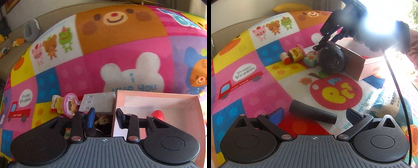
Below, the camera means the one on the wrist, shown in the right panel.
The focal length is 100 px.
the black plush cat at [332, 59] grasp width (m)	0.069
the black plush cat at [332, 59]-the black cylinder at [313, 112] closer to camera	black cylinder
